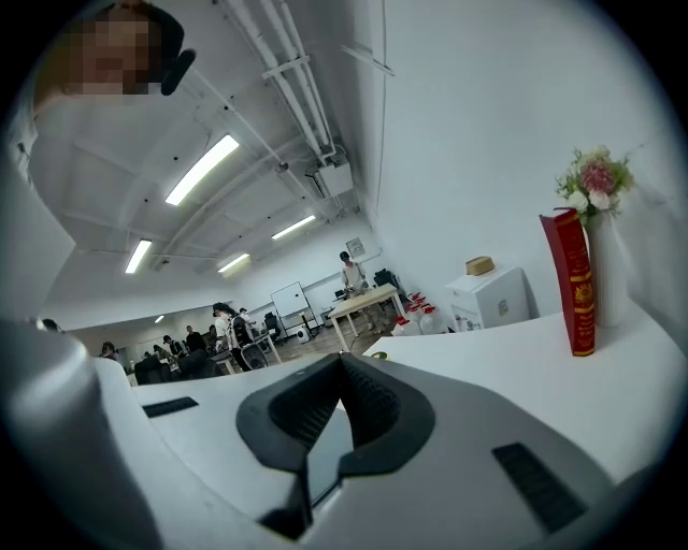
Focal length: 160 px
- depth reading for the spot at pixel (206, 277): 15.4 feet
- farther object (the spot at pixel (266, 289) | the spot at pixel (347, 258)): the spot at pixel (266, 289)
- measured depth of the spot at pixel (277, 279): 17.1 feet
